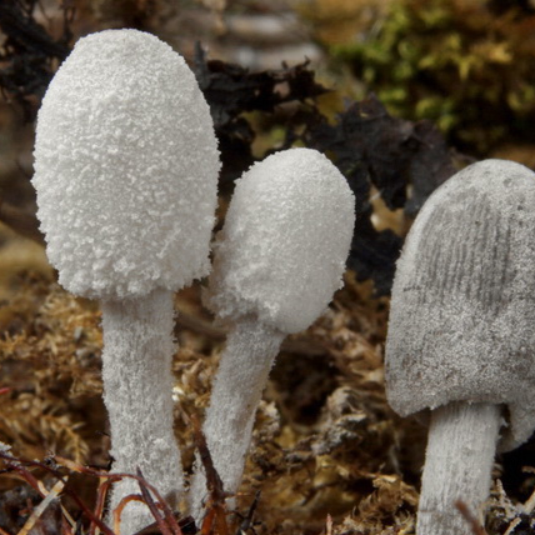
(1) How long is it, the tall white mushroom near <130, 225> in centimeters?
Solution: About 1.8 cm.
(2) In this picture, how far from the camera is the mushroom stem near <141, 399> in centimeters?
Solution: 4.8 cm.
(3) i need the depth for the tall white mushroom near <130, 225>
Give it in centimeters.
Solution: 4.4 cm from the camera.
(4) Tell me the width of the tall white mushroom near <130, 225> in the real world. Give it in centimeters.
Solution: I'd say 0.6 cm.
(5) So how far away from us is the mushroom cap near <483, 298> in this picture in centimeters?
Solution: Around 4.7 cm.
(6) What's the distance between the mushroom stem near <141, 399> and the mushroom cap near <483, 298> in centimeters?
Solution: 1.4 cm
